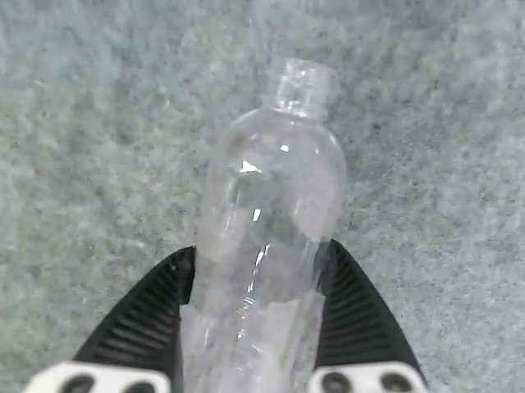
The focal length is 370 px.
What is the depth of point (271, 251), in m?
0.136
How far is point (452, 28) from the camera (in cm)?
13.4
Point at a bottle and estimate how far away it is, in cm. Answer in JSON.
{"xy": [271, 208], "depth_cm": 13.2}
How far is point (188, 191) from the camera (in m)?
0.135
